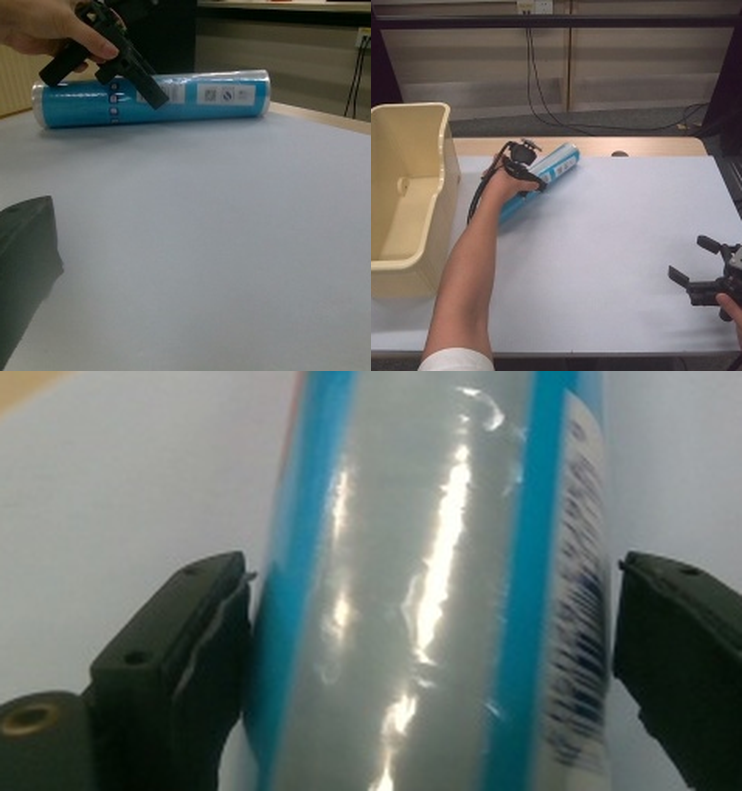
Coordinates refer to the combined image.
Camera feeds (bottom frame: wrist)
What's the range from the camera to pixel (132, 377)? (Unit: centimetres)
15.2 centimetres.

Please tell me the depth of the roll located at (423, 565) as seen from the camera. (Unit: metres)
0.068 metres.

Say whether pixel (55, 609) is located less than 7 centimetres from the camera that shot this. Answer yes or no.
No.

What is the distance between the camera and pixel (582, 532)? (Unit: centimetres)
7.6 centimetres.

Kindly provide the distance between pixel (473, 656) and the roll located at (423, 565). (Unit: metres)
0.011 metres.

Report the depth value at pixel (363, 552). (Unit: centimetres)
6.9 centimetres.

